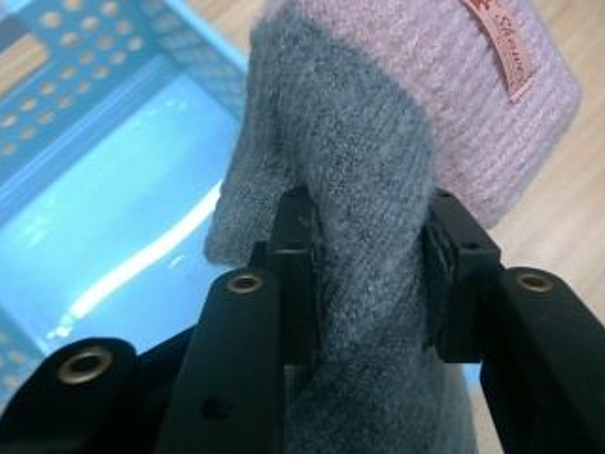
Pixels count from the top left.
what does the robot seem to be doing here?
it seems to be picking up or moving a knitted item near a basket.
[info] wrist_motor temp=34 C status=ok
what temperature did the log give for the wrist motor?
the log gave 34 c for the wrist motor.
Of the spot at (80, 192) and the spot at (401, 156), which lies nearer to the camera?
It looks like the spot at (401, 156) is nearer.
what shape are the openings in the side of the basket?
they're small and round.
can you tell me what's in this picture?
a black gripper is holding a grey knitted item, with a pink knitted one behind it and a blue plastic basket to the left, all over a light wood surface.
